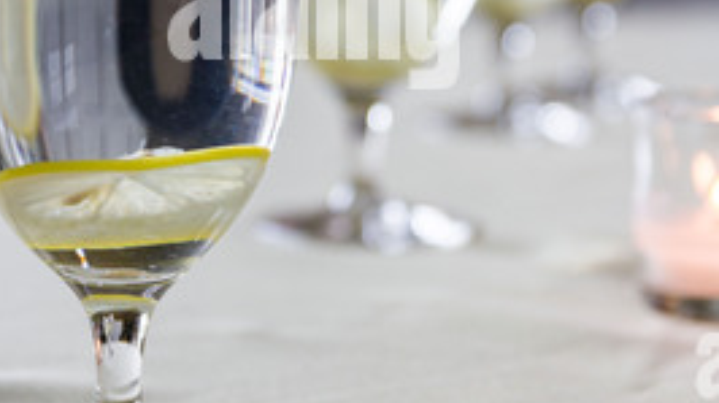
sensor-to-lemon slice in glass at x=128, y=198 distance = 63 centimeters
direct distance the glass goblet at x=117, y=74–the lemon slice in glass at x=128, y=198 = 3 centimeters
the glass goblet at x=117, y=74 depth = 63 centimeters
shallower of the spot at pixel x=514, y=317 and the spot at pixel x=60, y=239 = The spot at pixel x=60, y=239
the spot at pixel x=633, y=398 range from camera = 73 centimeters
distance camera to the spot at pixel x=377, y=63 = 96 centimeters
